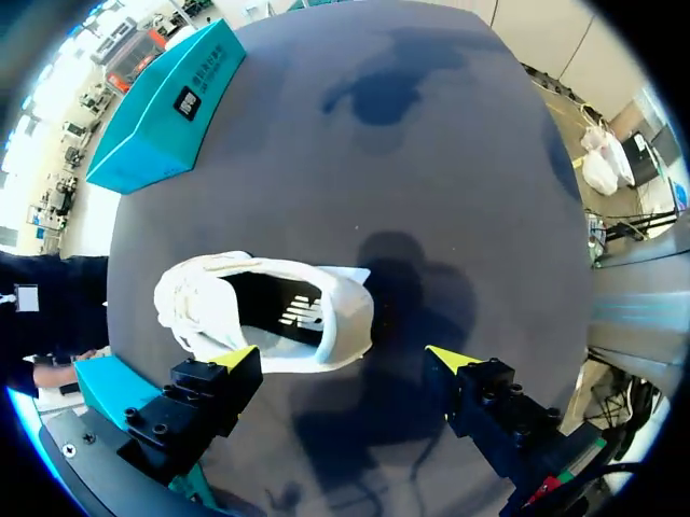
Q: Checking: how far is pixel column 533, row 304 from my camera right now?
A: About 203 mm
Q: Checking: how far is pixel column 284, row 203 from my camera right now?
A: About 266 mm
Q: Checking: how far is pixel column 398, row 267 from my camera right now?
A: About 236 mm
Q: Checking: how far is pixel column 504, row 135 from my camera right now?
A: About 228 mm
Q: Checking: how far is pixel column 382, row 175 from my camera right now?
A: About 250 mm
